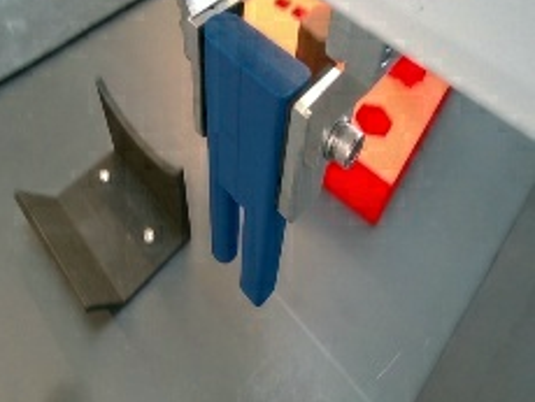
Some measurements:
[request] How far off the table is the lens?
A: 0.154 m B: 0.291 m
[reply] B
